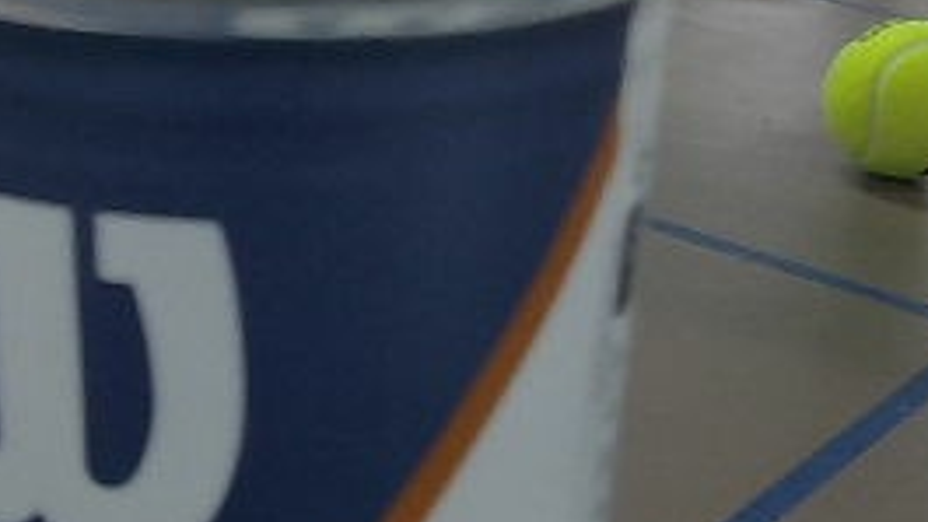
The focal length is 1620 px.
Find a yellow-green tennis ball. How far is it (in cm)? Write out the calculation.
Position in the image: (908, 92)
Endpoints: (912, 22), (912, 176)
Size in the image = 176 - 22 = 154 px
True size ≈ 6.3 cm
Distance = focal length · true size / size in the image = 1620 · 6.3 / 154 = 66.3 cm
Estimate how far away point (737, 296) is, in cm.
57.8
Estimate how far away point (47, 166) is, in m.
0.119
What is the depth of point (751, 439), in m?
0.485
